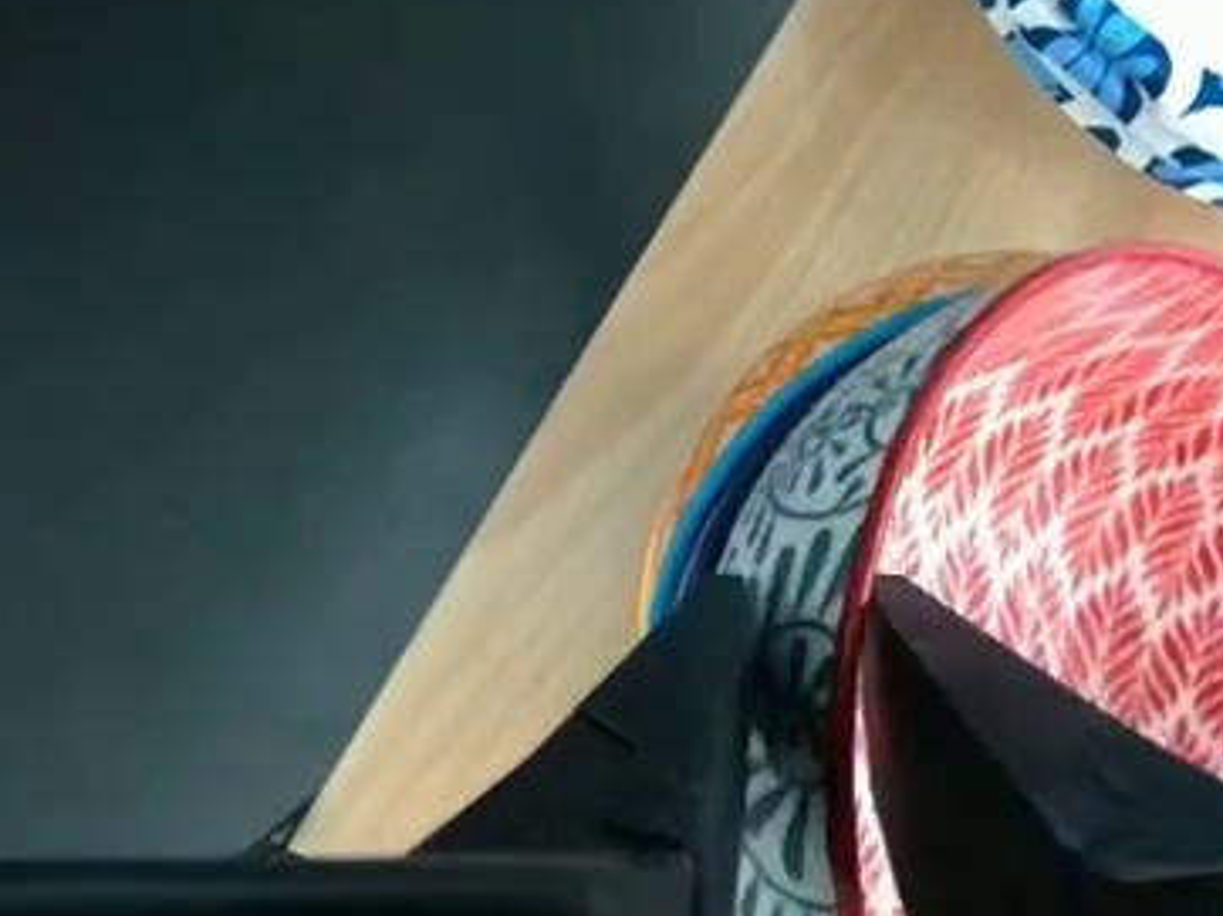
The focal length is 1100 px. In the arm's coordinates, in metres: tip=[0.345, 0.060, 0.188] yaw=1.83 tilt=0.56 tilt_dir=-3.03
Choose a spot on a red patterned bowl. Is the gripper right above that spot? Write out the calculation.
Red patterned bowl: at (1170, 559)
Where the gripper would land: (832, 639)
Error right in the image ~ 0.057 m
Error up in the image ~ 0.013 m
Image right, in the arm's axes = (cos(yaw), sin(yaw)) = (cos(1.83), sin(1.83)) = (-0.256, 0.967)
Image up, in the arm's axes = (-sin(yaw), cos(yaw)) = (-0.967, -0.256)
Move = error right * image right + error up * image up = 0.057 * (-0.256, 0.967) + 0.013 * (-0.967, -0.256) = (-0.027, 0.052) m
New position = tip + move = (0.345, 0.060) + (-0.027, 0.052) = (0.318, 0.112) m
Length of the move = sqrt((-0.027)**2 + 0.052**2) = 0.059 m
Lined up (within 0.02 m)? 0.059 >= 0.02, so no
